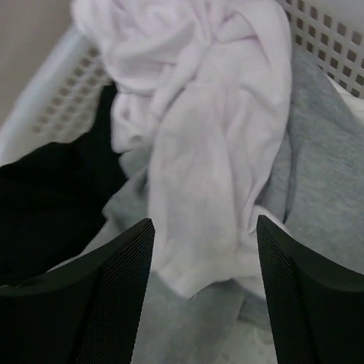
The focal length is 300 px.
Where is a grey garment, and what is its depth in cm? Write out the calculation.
Pixel: (334, 190)
Opposite edges: (275, 215), (363, 125)
Span in the image = √((363 - 275)² + (215 - 125)²) = 126 px
Actual span ≈ 7.5 cm
Depth = focal length · actual span / span in the image = 300 · 7.5 / 126 = 17.9 cm
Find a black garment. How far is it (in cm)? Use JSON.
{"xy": [40, 205], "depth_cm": 20.8}
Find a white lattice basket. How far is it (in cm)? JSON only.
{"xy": [353, 53], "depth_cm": 16.7}
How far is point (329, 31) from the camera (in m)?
0.167
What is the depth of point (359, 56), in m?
0.165
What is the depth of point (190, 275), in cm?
18.1
